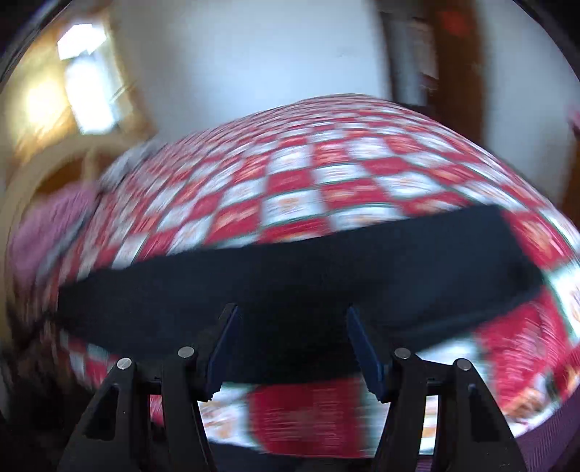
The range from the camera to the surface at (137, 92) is 119.3cm.
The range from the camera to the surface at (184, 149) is 95.1cm.
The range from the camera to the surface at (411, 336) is 13.7cm.
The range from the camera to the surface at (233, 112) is 193.5cm.
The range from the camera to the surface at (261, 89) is 179.5cm.
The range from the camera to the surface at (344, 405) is 12.4cm.
